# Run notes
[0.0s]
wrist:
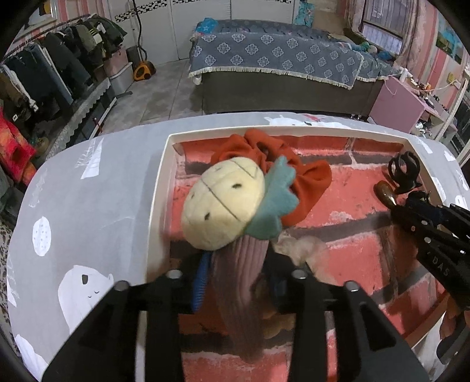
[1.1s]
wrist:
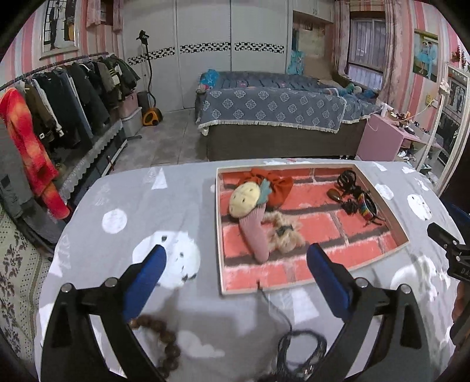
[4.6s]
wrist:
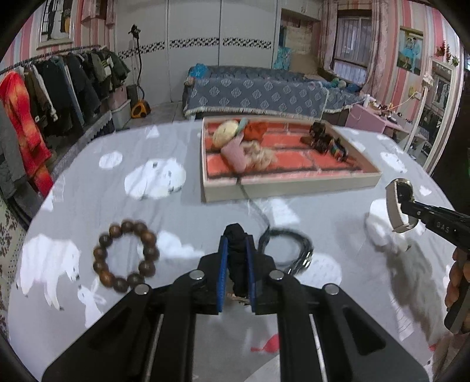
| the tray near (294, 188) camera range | 9.9 inches |
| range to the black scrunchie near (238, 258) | 4.3 inches |
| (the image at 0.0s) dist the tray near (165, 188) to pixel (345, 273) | 6.8 inches |
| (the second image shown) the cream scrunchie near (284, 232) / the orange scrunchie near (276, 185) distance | 3.5 inches |
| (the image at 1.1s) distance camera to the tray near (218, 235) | 9.5 inches |
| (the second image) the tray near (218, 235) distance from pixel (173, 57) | 133.8 inches |
